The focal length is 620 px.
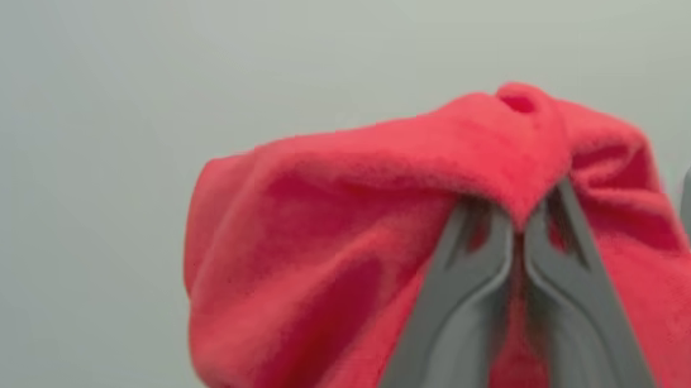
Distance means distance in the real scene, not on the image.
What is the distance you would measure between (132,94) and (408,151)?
461 millimetres

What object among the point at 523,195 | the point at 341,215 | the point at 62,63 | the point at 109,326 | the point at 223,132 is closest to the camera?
the point at 523,195

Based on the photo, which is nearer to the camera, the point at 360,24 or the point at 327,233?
the point at 327,233

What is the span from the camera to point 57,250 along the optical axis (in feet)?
1.838

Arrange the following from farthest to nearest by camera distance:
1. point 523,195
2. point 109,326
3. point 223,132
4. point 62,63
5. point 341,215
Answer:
point 109,326 → point 223,132 → point 62,63 → point 341,215 → point 523,195

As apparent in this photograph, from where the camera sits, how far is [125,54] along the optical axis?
504 mm

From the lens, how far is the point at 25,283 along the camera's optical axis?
566 millimetres

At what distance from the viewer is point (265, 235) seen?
114 millimetres

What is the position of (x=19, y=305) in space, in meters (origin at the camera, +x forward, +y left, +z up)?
(0.572, 0.256, -0.088)

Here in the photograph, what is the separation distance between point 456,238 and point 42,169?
50.3 centimetres

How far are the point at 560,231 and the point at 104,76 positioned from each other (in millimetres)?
479

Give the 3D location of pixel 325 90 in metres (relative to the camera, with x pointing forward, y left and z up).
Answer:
(0.554, 0.016, 0.091)

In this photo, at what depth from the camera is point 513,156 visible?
90 mm

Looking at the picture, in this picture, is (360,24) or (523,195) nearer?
(523,195)

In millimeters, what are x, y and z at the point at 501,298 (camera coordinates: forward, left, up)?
(78, -20, -13)

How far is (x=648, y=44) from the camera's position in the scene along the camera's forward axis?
626mm

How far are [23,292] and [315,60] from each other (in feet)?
0.982

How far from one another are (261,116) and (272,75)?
0.124 ft

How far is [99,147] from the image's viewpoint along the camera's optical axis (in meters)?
0.530

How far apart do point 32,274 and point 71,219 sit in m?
0.056

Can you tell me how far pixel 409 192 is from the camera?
9.9 cm

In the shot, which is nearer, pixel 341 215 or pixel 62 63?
pixel 341 215

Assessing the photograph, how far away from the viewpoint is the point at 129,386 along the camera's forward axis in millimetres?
636
